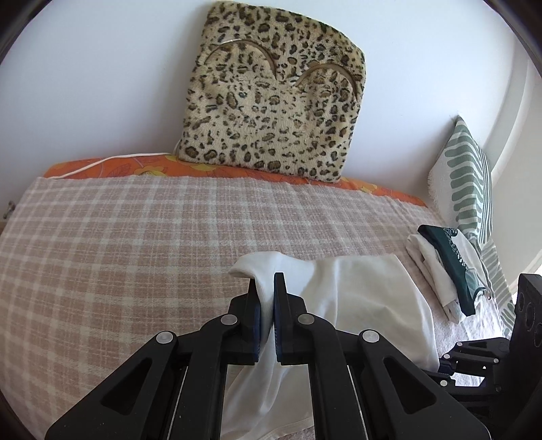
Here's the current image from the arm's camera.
1. Between the point at 179,194 and the leopard-print cushion @ 274,97, which is nearer the lens?
A) the leopard-print cushion @ 274,97 B) the point at 179,194
B)
2. how far between the point at 179,194 and the pink-and-cream checked blanket @ 118,237
A) 7 centimetres B) 12 centimetres
B)
3. depth of the pink-and-cream checked blanket @ 118,237
A) 34 centimetres B) 21 centimetres
B)
4. Pick the nearer of the orange flowered sheet @ 111,168 and the point at 418,155.
A) the point at 418,155 B) the orange flowered sheet @ 111,168
B)
5. Is the point at 307,220 at less than 53 centimetres from the camera?
A) No B) Yes
B)
6. As seen in the photo, which lies farther from the camera: the point at 425,296 or the point at 191,131?
A) the point at 191,131 B) the point at 425,296
A)
7. What distance is the point at 254,234 from the camera at?
A) 41 centimetres B) 59 centimetres C) 86 centimetres D) 28 centimetres
D)
8. What distance separates the point at 210,205 from the camera?
A) 30 centimetres B) 222 centimetres C) 58 centimetres D) 113 centimetres
A)
